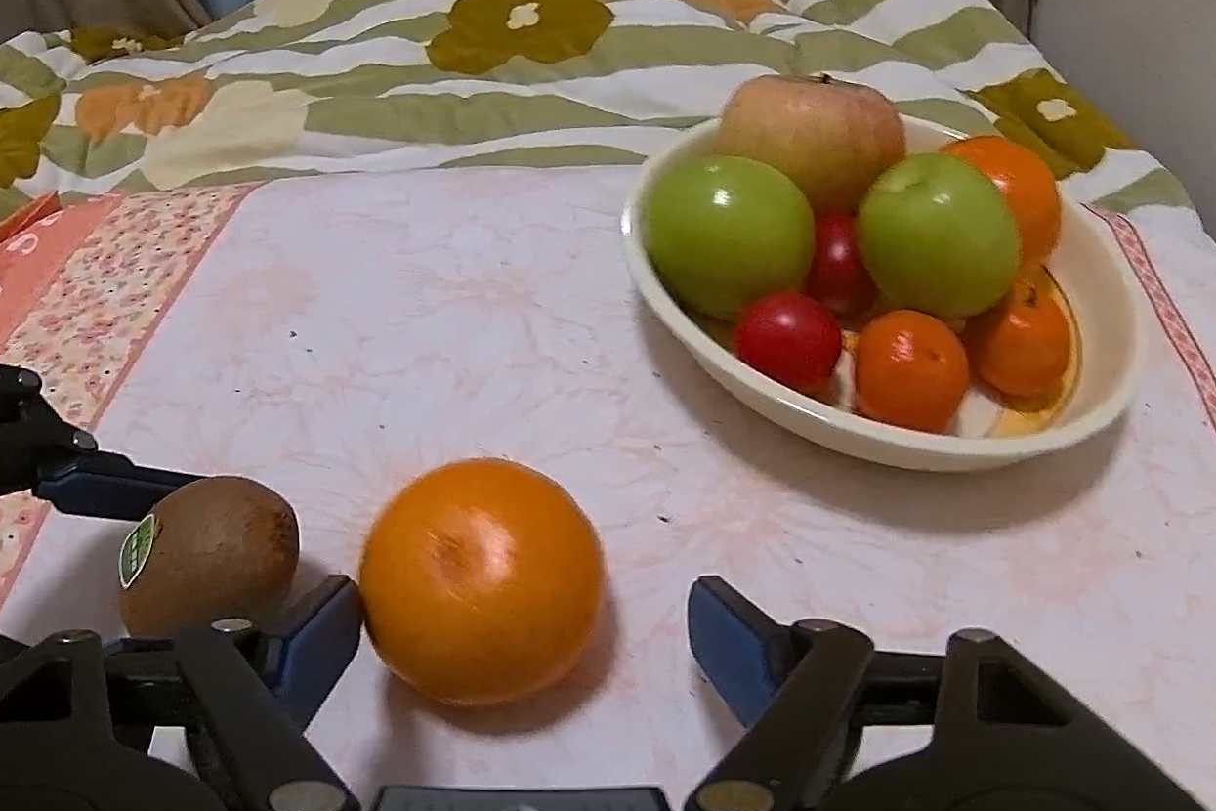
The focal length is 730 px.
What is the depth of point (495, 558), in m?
0.13
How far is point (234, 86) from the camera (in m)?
0.90
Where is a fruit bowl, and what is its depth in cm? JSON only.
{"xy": [1093, 412], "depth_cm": 16.0}
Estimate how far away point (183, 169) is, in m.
0.80
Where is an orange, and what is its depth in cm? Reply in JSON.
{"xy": [481, 579], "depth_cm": 13.1}
